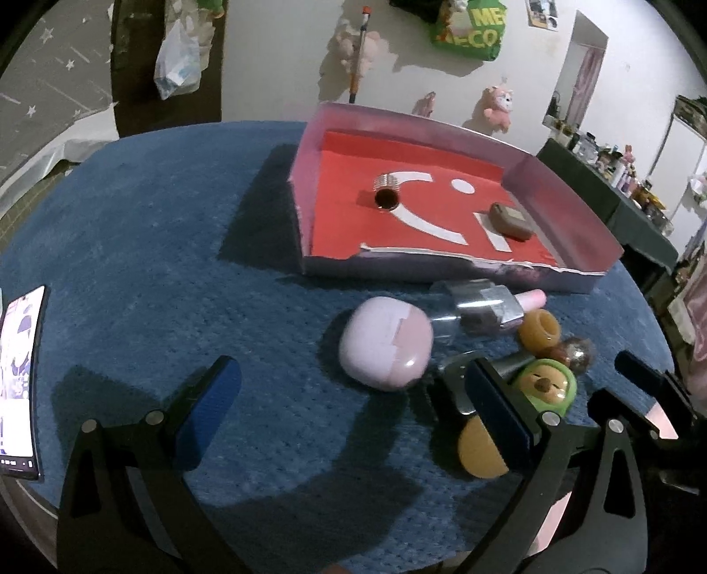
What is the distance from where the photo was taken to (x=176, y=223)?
193 millimetres

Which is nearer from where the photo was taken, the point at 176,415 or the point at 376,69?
the point at 176,415

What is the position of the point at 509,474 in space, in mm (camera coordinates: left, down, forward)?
(-89, 107, 104)

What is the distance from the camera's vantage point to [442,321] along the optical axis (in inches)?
6.11

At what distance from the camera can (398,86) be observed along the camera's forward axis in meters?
1.07

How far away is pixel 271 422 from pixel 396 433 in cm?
6.1

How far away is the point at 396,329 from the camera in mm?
133

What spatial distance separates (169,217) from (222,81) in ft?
4.54

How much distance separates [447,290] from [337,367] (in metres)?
0.07

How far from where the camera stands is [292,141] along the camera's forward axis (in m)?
0.33

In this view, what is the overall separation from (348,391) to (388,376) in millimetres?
25

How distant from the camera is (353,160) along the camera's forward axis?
30.6 centimetres

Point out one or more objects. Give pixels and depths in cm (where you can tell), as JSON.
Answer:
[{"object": "amber ring", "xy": [539, 329]}, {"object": "silver ring-shaped cylinder", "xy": [387, 190]}, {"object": "pink-walled tray", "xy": [309, 186]}, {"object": "brown case", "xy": [511, 216], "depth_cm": 24.8}, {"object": "pink earbud case", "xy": [385, 349], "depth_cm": 12.5}, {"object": "blue cloth", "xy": [155, 247], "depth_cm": 17.2}]

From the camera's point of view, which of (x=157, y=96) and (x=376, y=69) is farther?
(x=376, y=69)

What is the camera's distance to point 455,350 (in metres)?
0.16

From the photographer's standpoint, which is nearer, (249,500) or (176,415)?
(176,415)

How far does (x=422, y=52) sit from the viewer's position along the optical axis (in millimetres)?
916

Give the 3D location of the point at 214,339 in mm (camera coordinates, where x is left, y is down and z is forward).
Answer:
(76, 32, 136)
